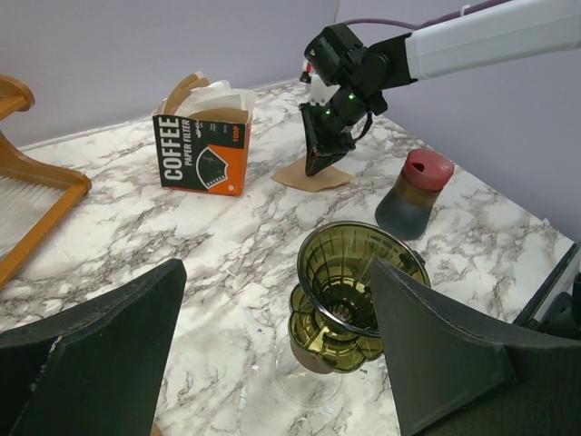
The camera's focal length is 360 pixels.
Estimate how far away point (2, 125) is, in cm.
57.3
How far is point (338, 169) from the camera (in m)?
0.698
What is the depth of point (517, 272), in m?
0.591
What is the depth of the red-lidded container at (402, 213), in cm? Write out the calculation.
True size: about 6.5 cm
Opposite edges: (396, 183), (433, 204)
Apparent size = sqrt((433 - 396)^2 + (204 - 183)^2) = 43 px
Depth = focal length * true size / apparent size = 360 * 6.5 / 43 = 54.4 cm
